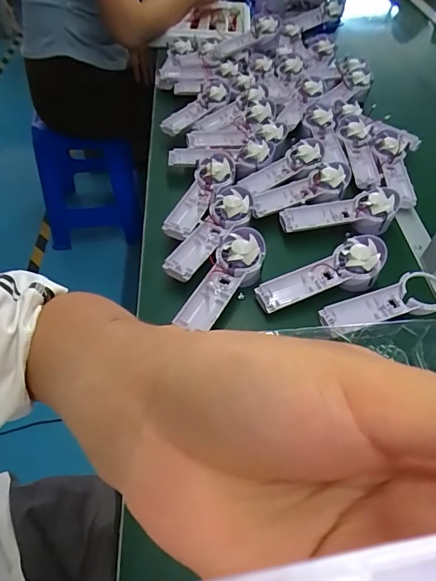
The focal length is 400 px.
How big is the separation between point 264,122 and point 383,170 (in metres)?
0.221

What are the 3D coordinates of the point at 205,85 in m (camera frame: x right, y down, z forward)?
(-0.025, -0.403, 0.792)

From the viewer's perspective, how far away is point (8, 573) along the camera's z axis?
399 millimetres

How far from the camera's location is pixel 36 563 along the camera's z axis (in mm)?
401

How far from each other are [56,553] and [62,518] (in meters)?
0.031

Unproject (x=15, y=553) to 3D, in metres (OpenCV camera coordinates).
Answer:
(-0.212, 0.275, 0.421)

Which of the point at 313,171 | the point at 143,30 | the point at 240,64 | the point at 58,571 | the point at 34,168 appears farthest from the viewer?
the point at 34,168

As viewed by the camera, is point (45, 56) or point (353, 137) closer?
point (353, 137)

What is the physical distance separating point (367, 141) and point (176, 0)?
65.7 centimetres

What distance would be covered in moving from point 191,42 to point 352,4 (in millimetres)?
1574

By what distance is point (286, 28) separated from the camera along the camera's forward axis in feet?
3.281

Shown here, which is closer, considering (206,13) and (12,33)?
(206,13)

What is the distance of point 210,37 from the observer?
94.0 centimetres

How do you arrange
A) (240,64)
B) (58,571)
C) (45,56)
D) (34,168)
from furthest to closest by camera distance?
(34,168)
(45,56)
(240,64)
(58,571)

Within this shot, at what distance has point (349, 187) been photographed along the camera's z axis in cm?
62.6

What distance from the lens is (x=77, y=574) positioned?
15.90 inches

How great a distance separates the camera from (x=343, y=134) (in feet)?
2.389

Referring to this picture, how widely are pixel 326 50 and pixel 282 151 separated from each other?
43.5 centimetres

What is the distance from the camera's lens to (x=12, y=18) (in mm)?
2046

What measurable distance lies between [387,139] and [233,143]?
0.265m

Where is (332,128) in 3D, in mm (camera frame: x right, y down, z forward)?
(212, -300, 744)

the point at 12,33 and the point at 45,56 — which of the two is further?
the point at 12,33

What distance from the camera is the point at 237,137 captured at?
28.01 inches
